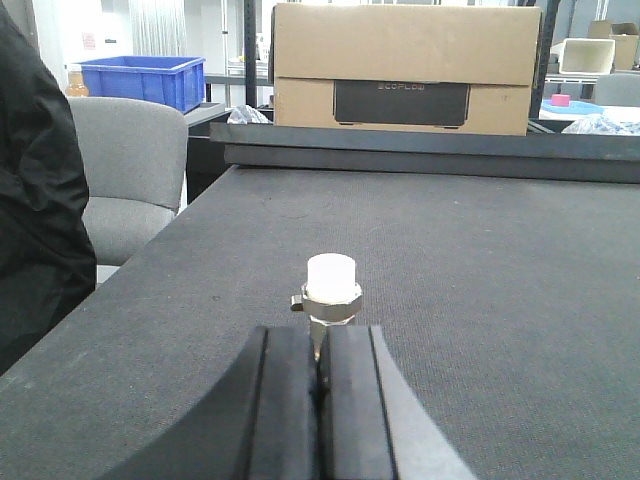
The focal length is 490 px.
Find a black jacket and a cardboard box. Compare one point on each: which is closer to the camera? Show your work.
Black jacket: pixel (35, 200), depth: about 64.7 cm
Cardboard box: pixel (405, 68), depth: about 98.0 cm
Compare the depths: 64.7 < 98.0
Answer: black jacket
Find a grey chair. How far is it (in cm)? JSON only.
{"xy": [125, 170], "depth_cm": 140.6}
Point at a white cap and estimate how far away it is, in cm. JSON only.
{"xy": [330, 290], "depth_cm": 35.0}
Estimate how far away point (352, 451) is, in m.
0.07
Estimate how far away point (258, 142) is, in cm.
91.5
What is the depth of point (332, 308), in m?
0.35
